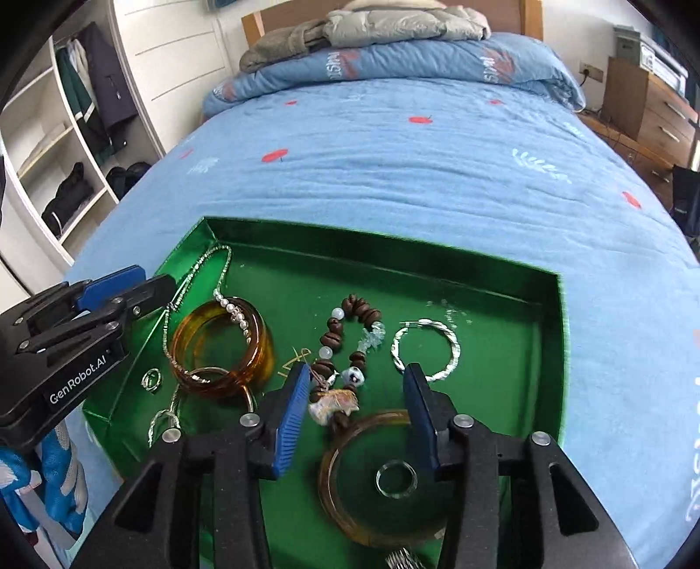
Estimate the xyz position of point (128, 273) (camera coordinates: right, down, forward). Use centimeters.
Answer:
(-15.7, -1.7, 13.6)

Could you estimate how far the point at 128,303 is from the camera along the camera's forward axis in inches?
4.15

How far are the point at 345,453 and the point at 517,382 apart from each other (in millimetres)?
104

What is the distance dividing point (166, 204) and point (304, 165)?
246mm

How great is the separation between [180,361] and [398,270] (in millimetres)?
165

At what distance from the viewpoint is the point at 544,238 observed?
19.7 centimetres

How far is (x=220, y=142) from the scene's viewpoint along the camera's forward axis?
1.601 ft

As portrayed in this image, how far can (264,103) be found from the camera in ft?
2.27

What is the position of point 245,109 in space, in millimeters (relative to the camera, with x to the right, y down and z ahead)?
(-377, -639, 689)

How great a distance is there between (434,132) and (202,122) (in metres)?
1.15

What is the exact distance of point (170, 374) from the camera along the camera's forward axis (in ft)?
0.54

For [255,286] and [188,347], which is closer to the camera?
[188,347]

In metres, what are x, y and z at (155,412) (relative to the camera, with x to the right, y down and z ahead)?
(-0.150, 0.085, 0.146)

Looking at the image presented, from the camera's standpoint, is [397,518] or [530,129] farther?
[530,129]

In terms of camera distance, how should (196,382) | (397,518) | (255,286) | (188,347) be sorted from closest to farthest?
(397,518), (196,382), (188,347), (255,286)

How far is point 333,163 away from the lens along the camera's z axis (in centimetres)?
30.5

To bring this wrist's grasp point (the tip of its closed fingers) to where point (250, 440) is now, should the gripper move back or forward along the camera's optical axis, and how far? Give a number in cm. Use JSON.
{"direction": "back", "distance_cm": 6.0}

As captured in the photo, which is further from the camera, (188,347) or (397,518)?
(188,347)

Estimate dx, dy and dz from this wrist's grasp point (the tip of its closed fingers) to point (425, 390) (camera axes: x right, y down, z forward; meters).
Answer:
(0.024, -0.003, -0.037)

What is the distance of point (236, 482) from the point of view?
50 millimetres

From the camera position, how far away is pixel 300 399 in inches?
4.00

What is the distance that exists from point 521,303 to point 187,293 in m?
0.27

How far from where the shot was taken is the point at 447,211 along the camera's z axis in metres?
0.23

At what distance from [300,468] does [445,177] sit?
0.967 ft

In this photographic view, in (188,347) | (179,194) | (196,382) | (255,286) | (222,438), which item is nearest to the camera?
(222,438)

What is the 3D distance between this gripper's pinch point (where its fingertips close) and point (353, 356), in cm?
2.2

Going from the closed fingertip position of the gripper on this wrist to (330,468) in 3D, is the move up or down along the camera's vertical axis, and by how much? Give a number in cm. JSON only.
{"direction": "down", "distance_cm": 4.6}
